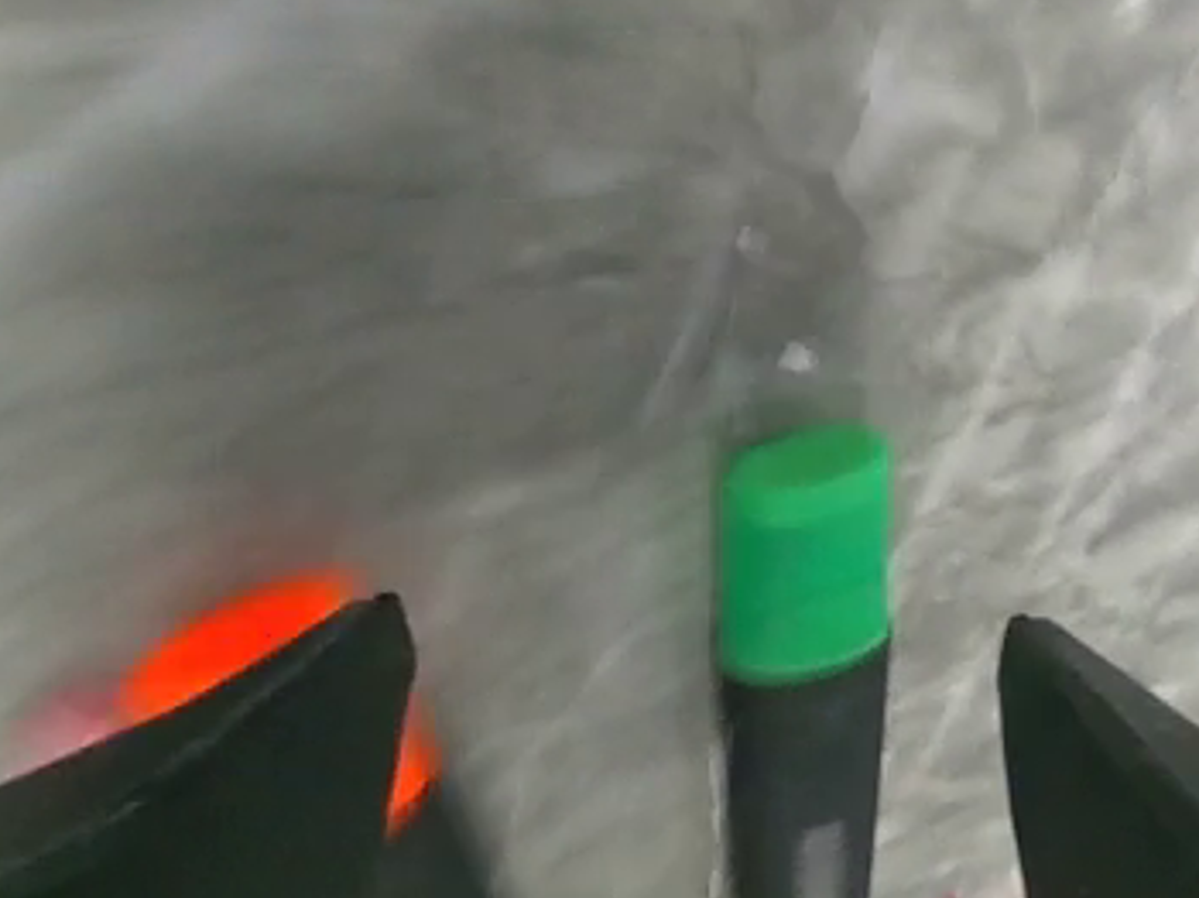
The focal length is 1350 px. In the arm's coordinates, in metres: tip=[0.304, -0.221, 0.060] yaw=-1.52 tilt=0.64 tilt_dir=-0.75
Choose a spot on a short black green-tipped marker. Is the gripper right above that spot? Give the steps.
Short black green-tipped marker: pixel (806, 498)
Spot straight below the gripper: (572, 489)
Error right in the picture ~ 0.028 m
Error up in the picture ~ 0.000 m
Picture right, in the arm's axes = (cos(yaw), sin(yaw)) = (cos(-1.52), sin(-1.52)) = (0.051, -0.999)
Picture up, in the arm's axes = (-sin(yaw), cos(yaw)) = (0.999, 0.051)
Move = error right * picture right + error up * picture up = 0.028 * (0.051, -0.999) + 0.000 * (0.999, 0.051) = (0.001, -0.028) m
New position = tip + move = (0.304, -0.221) + (0.001, -0.028) = (0.305, -0.249) m
Length of the move = sqrt(0.001**2 + (-0.028)**2) = 0.028 m
Lined up (within 0.02 m)? 0.028 >= 0.02, so no
